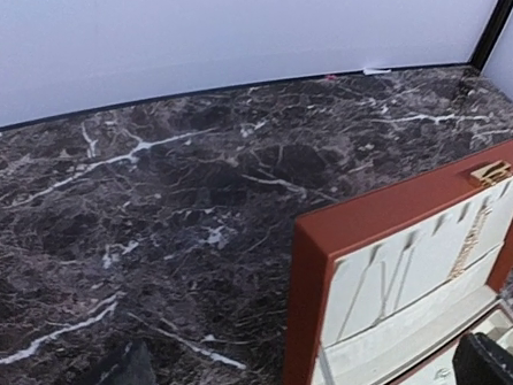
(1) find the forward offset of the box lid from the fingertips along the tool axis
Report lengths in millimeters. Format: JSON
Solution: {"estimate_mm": 117}
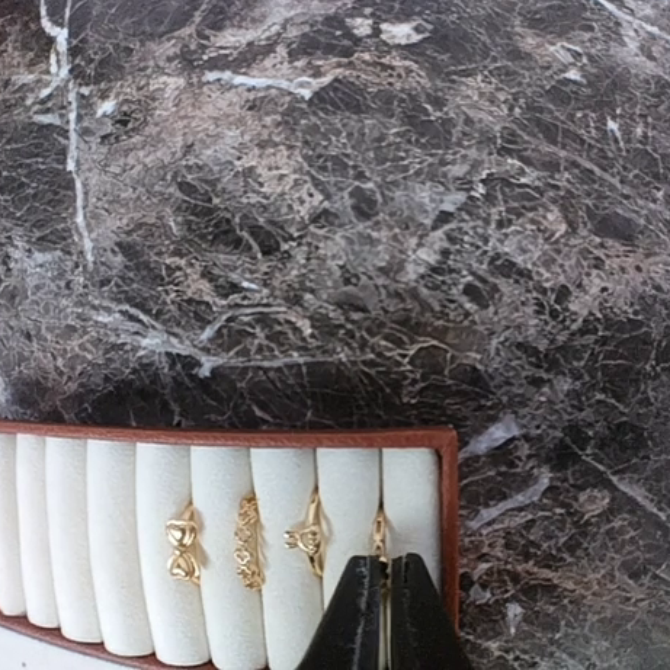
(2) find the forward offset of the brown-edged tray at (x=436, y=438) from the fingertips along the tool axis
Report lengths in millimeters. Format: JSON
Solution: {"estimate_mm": 18}
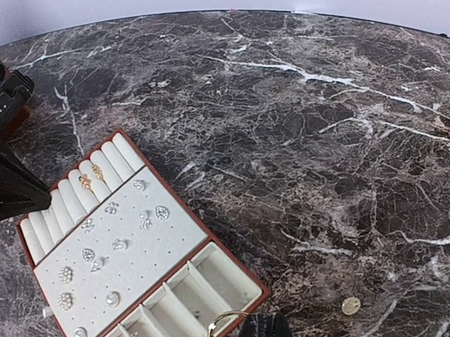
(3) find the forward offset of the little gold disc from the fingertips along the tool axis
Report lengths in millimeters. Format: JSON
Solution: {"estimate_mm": 77}
